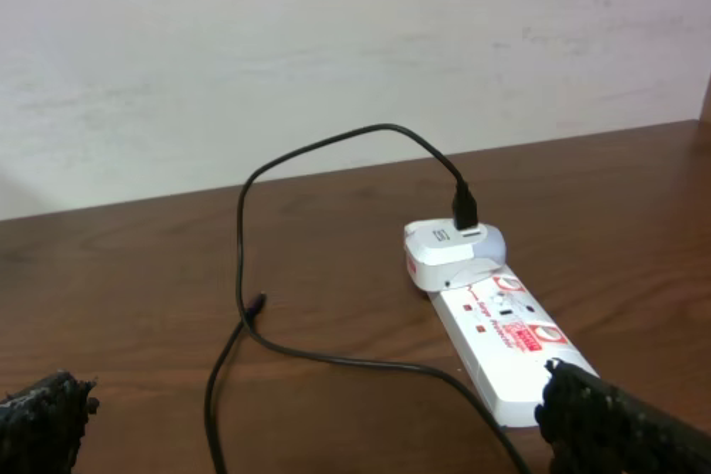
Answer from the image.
After a 4 inches push forward along its pointing axis, is the end effector still shy of the power strip at [508, 334]? Yes or no?
=> Yes
What's the depth to the white adapter at [449, 253], in inches? Roughly is fine.
=> ~13 inches
left shift needed to align gripper with the power strip at [508, 334]? Yes or no?
=> No
